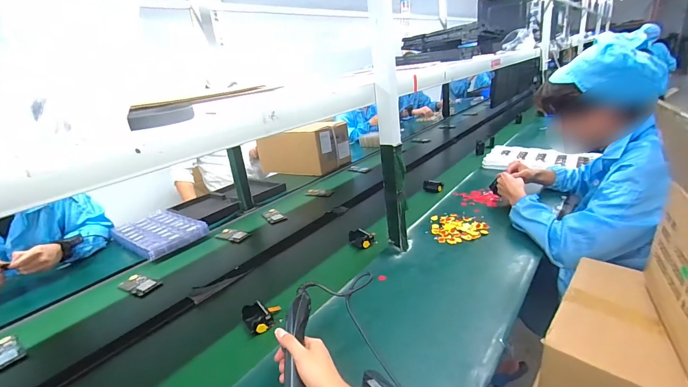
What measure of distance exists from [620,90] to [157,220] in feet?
4.99

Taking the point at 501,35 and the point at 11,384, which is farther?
the point at 501,35

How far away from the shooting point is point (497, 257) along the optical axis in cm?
89.8

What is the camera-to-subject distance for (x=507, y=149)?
1.70 meters

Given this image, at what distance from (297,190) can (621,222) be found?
1.13 meters

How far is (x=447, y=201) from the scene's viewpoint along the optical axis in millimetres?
1207

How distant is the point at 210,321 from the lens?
2.843 feet

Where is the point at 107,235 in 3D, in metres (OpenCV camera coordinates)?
(-0.863, 0.155, 1.225)

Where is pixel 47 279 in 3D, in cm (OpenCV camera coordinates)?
(-94.8, 27.5, 107.1)

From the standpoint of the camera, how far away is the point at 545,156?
4.901ft

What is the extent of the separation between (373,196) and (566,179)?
2.314 feet

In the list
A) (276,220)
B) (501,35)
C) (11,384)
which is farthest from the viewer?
(501,35)

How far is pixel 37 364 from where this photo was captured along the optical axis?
0.75 metres

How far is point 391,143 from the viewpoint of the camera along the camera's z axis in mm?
822

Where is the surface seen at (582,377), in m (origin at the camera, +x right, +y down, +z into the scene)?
(0.372, 0.287, 0.523)

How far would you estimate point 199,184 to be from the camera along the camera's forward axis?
2.02 m

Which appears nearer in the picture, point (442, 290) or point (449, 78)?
point (442, 290)

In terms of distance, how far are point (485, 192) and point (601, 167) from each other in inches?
15.16

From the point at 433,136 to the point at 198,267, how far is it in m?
2.23

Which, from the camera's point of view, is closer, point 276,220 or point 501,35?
point 276,220

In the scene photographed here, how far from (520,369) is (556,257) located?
1.994 feet

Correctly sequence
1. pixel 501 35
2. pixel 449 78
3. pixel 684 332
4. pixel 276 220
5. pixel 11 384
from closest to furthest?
pixel 684 332 < pixel 11 384 < pixel 449 78 < pixel 276 220 < pixel 501 35

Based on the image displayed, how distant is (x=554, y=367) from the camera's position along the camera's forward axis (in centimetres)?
55.2
